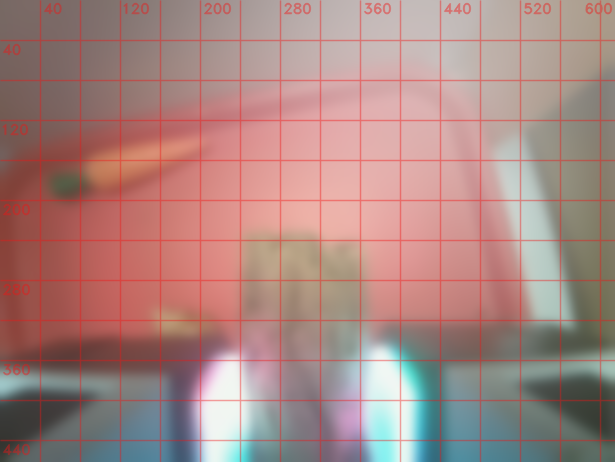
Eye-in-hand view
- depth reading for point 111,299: 0.24 metres.
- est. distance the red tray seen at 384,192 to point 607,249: 0.16 metres.
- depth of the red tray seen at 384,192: 0.24 metres.
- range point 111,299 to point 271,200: 0.15 metres.
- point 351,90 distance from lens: 0.24 metres.
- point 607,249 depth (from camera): 0.19 metres.
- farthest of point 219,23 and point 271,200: Point 271,200.
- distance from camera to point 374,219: 0.24 metres.
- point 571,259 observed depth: 0.23 metres.
